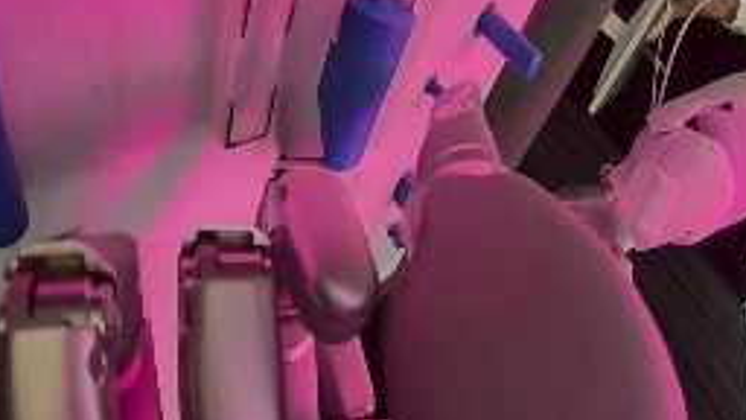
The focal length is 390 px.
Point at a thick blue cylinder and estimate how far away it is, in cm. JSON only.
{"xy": [374, 24], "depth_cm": 13.1}
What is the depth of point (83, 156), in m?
0.105
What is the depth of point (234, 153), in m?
0.161
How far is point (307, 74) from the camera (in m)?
0.144
